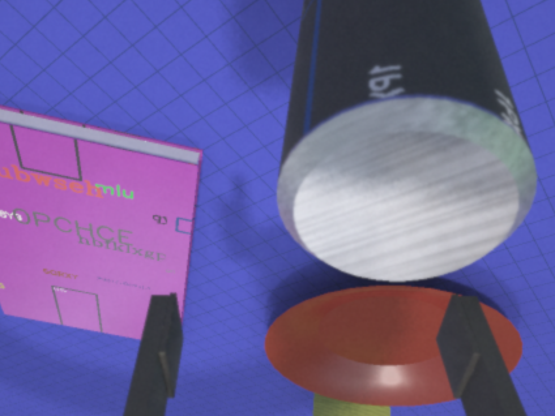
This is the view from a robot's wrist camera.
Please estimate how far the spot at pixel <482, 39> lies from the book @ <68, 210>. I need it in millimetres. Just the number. 259
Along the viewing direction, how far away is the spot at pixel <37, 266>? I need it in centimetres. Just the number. 35.2
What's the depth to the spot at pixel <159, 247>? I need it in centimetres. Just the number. 32.1
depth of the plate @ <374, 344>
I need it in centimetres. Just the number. 40.2
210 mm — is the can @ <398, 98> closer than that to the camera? Yes.
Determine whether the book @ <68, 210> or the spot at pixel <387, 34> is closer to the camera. spot at pixel <387, 34>
